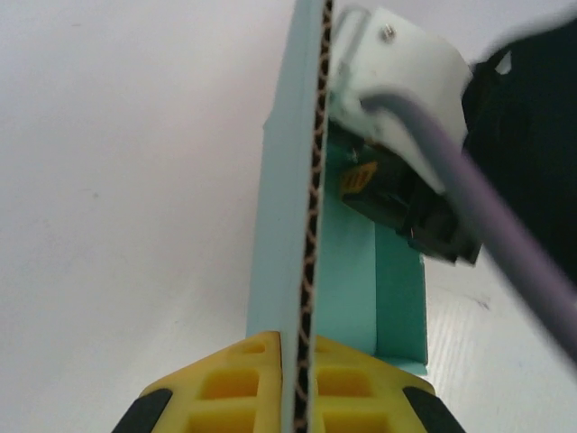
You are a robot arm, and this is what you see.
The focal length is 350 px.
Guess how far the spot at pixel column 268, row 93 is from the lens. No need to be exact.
329 mm or so.
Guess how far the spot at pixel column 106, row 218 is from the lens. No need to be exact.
270 mm or so.
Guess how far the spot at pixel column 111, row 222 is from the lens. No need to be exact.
269 mm or so.
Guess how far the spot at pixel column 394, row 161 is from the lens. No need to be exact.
175 mm or so.
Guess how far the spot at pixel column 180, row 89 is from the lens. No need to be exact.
317 mm or so.
